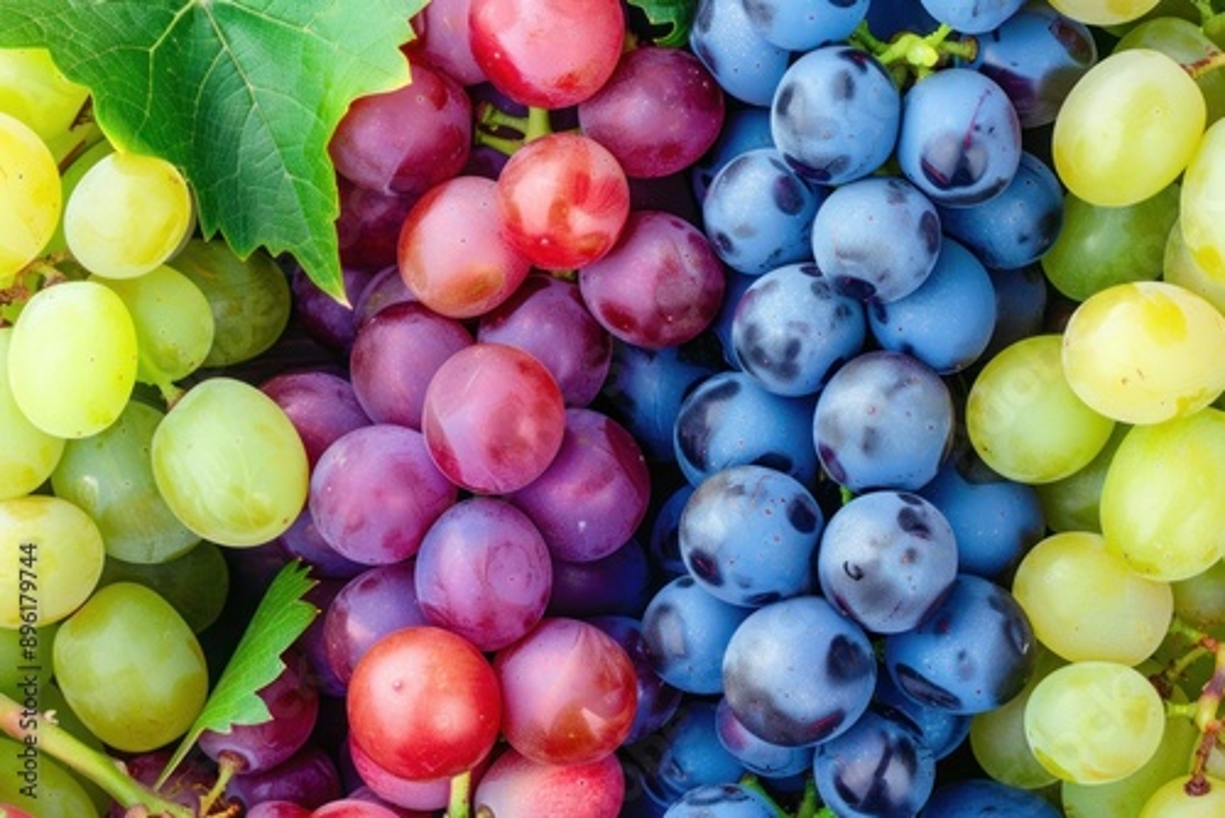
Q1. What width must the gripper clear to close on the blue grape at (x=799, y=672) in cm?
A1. 1.9

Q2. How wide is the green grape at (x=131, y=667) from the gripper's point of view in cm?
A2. 1.9

